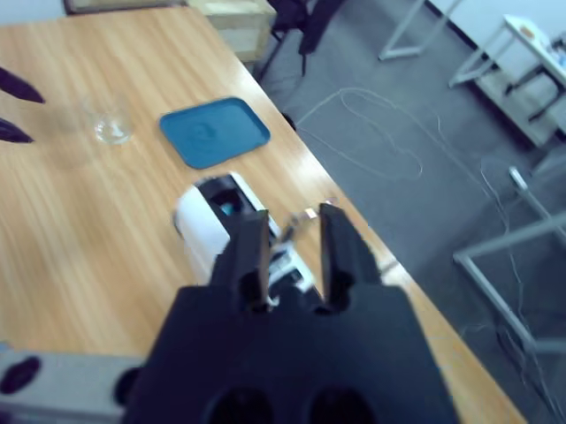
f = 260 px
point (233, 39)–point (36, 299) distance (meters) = 1.30
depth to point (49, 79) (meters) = 0.57
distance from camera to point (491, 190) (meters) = 2.19
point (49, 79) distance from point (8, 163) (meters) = 0.23
